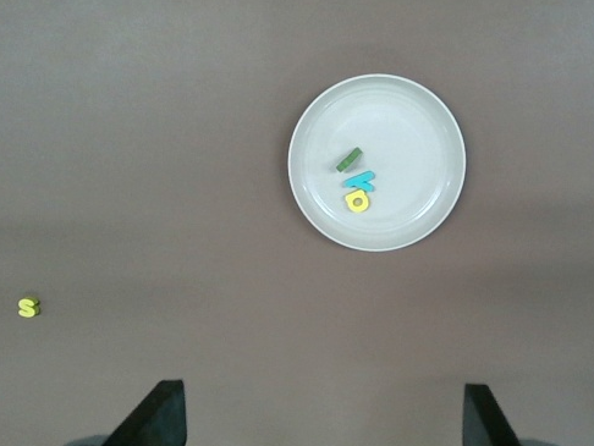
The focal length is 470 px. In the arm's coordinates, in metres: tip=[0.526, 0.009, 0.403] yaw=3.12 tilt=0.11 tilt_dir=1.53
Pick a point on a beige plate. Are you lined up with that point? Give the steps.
Beige plate: at (418, 135)
Spot straight below the gripper: (347, 196)
Offset right in the image ≈ 0.082 m
Offset up in the image ≈ 0.070 m
Image right, in the arm's axes = (cos(yaw), sin(yaw)) = (cos(3.12), sin(3.12)) = (-1.000, 0.022)
Image up, in the arm's axes = (-sin(yaw), cos(yaw)) = (-0.022, -1.000)
Move = offset right × image right + offset up × image up = 0.082 × (-1.000, 0.022) + 0.070 × (-0.022, -1.000) = (-0.084, -0.068) m
Goal = tip + move = (0.526, 0.009) + (-0.084, -0.068) = (0.442, -0.059) m
Length of the move = √((-0.084)² + (-0.068)²) = 0.108 m
Lined up (within 0.02 m)? 0.108 ≥ 0.02, so no
